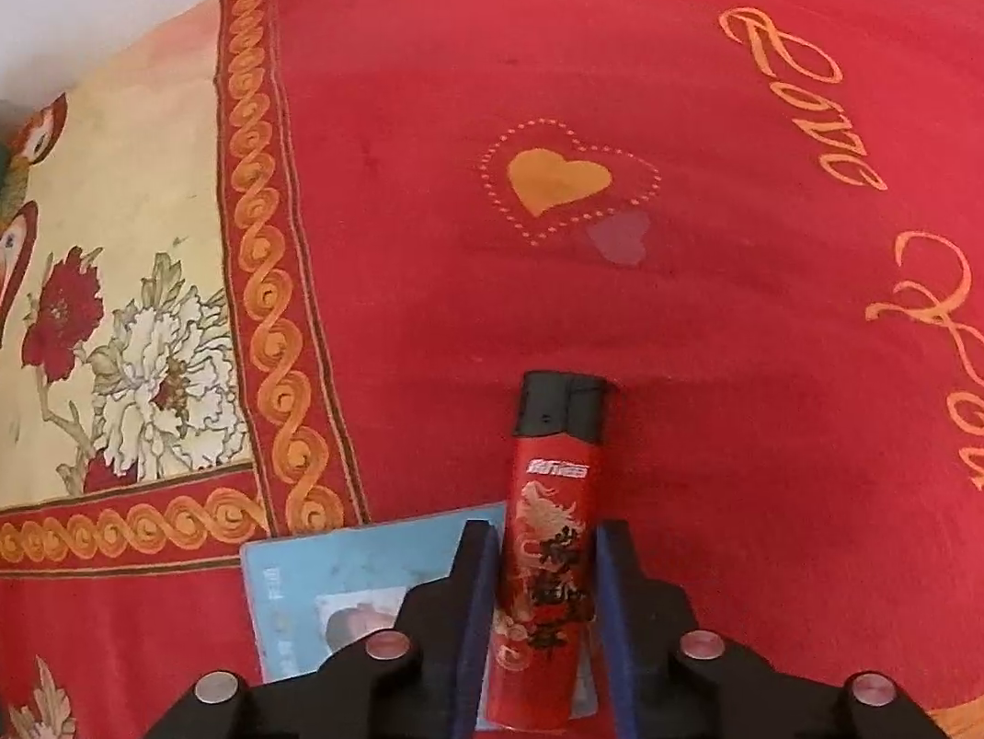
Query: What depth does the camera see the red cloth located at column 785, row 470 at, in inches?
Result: 5.0 in
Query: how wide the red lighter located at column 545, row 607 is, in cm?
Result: 1.7 cm
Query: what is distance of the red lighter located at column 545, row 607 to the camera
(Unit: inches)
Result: 4.2 in
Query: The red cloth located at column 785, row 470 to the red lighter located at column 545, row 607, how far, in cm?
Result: 6.6 cm
